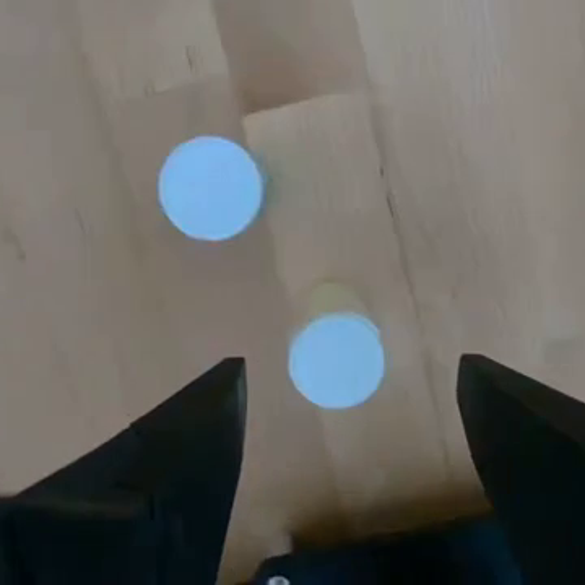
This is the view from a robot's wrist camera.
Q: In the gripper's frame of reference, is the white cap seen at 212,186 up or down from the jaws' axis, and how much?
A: You'd move 0.034 m up.
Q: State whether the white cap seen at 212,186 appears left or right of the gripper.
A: left
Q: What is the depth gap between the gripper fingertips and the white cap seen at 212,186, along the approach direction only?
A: 0.035 m along the approach axis.
